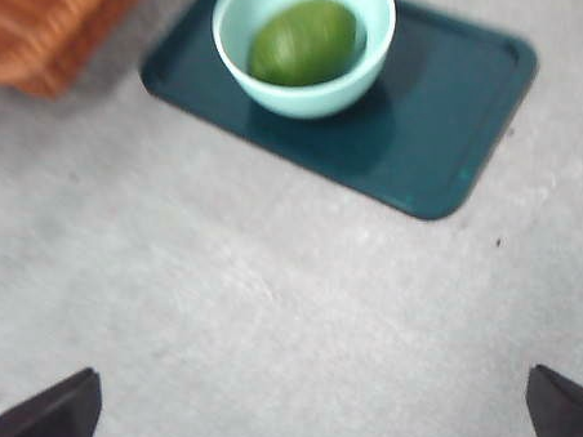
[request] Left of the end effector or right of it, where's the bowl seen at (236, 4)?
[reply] Left.
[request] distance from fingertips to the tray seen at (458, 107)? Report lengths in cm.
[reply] 33.3 centimetres.
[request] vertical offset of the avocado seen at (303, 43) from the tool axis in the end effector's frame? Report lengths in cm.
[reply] Up 5.8 centimetres.
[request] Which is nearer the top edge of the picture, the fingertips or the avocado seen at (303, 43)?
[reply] The avocado seen at (303, 43).
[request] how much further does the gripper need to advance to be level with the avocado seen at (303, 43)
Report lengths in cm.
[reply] 30.0 centimetres.
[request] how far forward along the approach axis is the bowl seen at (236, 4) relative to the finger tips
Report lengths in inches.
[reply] 12.8 inches.
